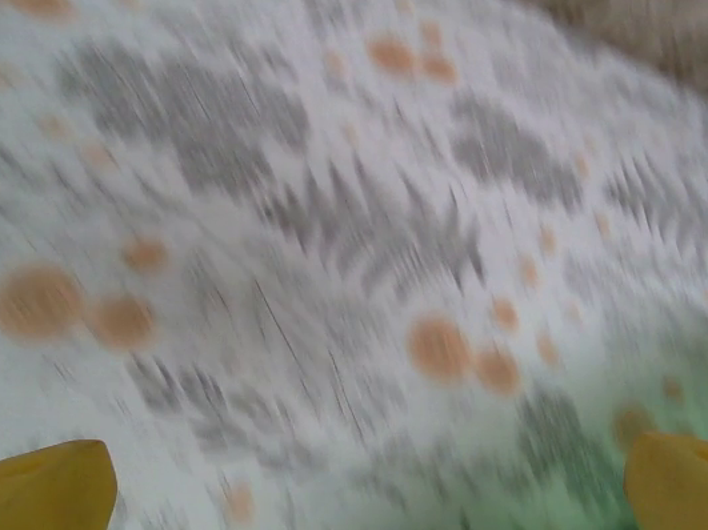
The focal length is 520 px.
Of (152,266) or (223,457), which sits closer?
(223,457)

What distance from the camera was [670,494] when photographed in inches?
3.18

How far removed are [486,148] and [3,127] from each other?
317 mm

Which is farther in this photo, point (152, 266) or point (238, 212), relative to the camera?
point (238, 212)

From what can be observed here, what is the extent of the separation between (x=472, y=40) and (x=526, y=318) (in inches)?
10.22

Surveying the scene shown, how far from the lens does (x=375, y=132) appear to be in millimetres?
371

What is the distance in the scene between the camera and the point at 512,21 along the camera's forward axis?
1.603 feet

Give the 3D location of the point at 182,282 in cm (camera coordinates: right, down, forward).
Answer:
(-9.2, 1.0, 27.9)

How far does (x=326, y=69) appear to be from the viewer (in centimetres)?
38.2

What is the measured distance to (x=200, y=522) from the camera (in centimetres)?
23.4

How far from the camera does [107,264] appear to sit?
0.27 m

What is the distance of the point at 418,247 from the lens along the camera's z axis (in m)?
0.34

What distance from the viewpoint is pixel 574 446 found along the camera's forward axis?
1.030ft

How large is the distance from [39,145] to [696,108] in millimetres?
595

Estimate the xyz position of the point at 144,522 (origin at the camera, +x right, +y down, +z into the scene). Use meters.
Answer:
(-0.092, 0.114, 0.227)

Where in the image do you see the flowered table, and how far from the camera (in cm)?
(330, 217), 32.8 cm

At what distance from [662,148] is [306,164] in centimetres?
35.3
